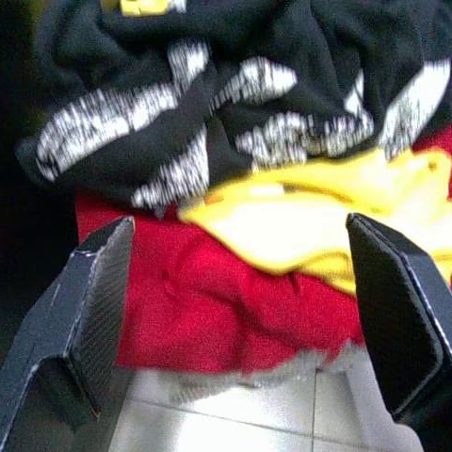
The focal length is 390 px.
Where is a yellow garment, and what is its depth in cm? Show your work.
Pixel: (280, 218)
Endpoints: (312, 161), (327, 282)
Apparent size = sqrt((327 - 312)^2 + (282 - 161)^2) = 122 px
Actual size ≈ 7.3 cm
Depth = focal length * actual size / apparent size = 390 * 7.3 / 122 = 23.3 cm
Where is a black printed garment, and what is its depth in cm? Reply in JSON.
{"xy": [194, 96], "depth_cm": 18.8}
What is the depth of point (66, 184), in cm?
22.5
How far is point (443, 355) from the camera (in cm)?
6.5
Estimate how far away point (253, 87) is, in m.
0.20
